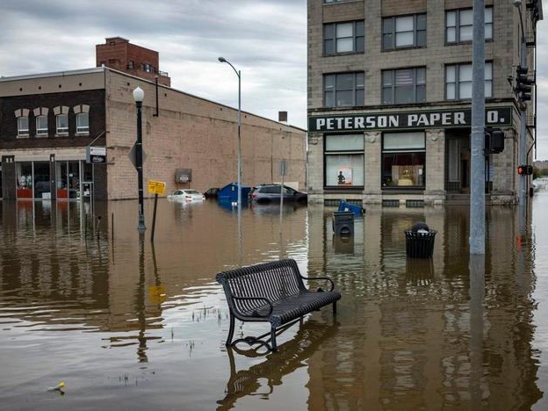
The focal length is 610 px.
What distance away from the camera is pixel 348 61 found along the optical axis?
43620 mm

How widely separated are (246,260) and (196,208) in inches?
1039

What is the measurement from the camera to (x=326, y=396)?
19.3ft

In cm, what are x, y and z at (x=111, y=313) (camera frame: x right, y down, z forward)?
(-252, 166, 949)

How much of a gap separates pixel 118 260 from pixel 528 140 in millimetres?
58656

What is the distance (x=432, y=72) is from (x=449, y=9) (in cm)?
429

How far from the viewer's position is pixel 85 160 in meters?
53.3

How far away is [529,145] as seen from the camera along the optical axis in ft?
223

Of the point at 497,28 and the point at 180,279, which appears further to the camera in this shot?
the point at 497,28

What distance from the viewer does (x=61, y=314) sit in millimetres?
9406

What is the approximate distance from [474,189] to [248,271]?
8.66 m

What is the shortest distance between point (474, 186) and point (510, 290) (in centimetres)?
447

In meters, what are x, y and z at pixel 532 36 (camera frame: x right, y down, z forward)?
(26.39, -17.25, 62.31)

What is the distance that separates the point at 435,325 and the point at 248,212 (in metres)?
28.5

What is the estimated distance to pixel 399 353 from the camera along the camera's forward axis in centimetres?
722

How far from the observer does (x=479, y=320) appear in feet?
28.8

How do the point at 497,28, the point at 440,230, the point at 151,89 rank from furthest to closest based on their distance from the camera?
the point at 151,89
the point at 497,28
the point at 440,230

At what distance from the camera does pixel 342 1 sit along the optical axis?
4381 cm

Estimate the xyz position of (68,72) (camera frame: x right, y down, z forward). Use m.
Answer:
(-17.90, -11.62, 53.60)

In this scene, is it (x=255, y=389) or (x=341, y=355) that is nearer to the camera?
(x=255, y=389)

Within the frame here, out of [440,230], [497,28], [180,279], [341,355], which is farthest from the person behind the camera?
[497,28]

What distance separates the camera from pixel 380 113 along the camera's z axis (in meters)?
42.6

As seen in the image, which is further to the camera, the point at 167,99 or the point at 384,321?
the point at 167,99
